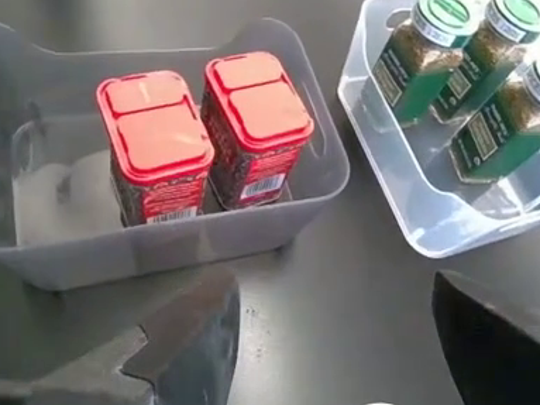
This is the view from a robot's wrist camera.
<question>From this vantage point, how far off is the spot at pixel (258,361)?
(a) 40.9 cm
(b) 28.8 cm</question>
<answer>b</answer>
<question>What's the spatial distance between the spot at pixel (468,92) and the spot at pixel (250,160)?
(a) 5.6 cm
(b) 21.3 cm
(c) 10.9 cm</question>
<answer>b</answer>
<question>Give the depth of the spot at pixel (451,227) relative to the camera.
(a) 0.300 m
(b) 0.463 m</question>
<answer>a</answer>
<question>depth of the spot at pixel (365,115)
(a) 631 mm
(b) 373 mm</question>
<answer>b</answer>
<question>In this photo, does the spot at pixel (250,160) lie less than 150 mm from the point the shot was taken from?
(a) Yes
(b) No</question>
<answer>b</answer>
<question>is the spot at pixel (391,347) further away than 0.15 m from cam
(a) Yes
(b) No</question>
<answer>a</answer>
